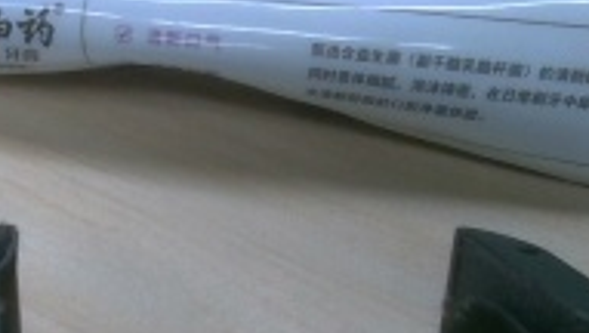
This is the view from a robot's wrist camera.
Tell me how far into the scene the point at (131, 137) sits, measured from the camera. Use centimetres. 14.8 centimetres.
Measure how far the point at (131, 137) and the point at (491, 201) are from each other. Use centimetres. 7.7 centimetres.
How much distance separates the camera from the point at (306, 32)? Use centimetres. 12.3 centimetres.
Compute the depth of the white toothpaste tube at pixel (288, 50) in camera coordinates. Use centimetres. 12.4 centimetres.
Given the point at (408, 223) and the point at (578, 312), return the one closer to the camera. The point at (578, 312).
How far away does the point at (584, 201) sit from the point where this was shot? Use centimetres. 14.4 centimetres.
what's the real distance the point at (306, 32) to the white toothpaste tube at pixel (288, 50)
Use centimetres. 0.4 centimetres.
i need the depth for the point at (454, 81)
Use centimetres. 12.5 centimetres.
